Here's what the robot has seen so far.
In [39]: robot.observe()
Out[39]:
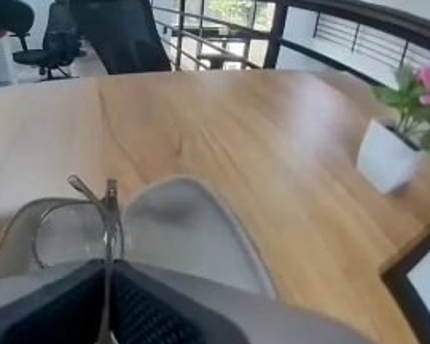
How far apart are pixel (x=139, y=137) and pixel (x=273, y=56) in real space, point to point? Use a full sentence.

The 3D distance between pixel (x=139, y=137) and pixel (x=273, y=56) comes to 44.2 in.

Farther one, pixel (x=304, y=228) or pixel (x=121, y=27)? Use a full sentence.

Given pixel (x=304, y=228) and pixel (x=121, y=27), the farther one from the lens is pixel (x=121, y=27).

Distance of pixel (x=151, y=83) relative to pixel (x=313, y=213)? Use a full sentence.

From pixel (x=313, y=213) to pixel (x=151, y=83) it is 13.6 in.

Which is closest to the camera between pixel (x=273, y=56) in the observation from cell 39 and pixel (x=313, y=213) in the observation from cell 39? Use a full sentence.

In the depth comparison of pixel (x=273, y=56) in the observation from cell 39 and pixel (x=313, y=213) in the observation from cell 39, the closer one is pixel (x=313, y=213) in the observation from cell 39.

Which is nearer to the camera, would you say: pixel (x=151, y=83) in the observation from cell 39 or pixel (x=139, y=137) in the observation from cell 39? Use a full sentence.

Of the two, pixel (x=151, y=83) in the observation from cell 39 and pixel (x=139, y=137) in the observation from cell 39, the one nearest the camera is pixel (x=139, y=137) in the observation from cell 39.

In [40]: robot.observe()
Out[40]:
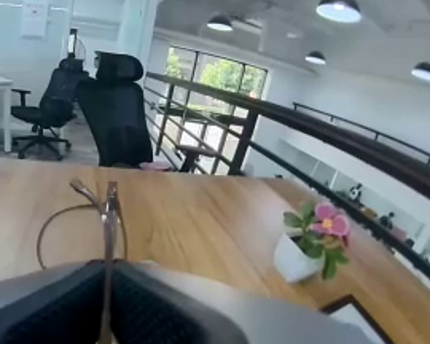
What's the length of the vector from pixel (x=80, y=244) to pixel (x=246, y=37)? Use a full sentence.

Pixel (x=80, y=244) and pixel (x=246, y=37) sit about 245.8 in from each other.

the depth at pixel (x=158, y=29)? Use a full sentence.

The camera sees pixel (x=158, y=29) at a depth of 180.7 in.

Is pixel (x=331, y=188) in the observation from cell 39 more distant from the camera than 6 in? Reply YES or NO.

YES

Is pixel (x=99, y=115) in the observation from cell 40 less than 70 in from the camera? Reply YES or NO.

YES

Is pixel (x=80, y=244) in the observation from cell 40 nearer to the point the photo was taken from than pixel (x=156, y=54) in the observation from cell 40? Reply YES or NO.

YES

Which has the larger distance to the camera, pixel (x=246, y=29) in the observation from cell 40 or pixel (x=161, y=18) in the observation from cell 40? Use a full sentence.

Between pixel (x=246, y=29) in the observation from cell 40 and pixel (x=161, y=18) in the observation from cell 40, the greater distance from the camera belongs to pixel (x=246, y=29) in the observation from cell 40.

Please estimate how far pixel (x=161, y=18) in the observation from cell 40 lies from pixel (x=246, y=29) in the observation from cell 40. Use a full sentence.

From pixel (x=161, y=18) in the observation from cell 40 to pixel (x=246, y=29) in the observation from cell 40 it is 79.7 in.

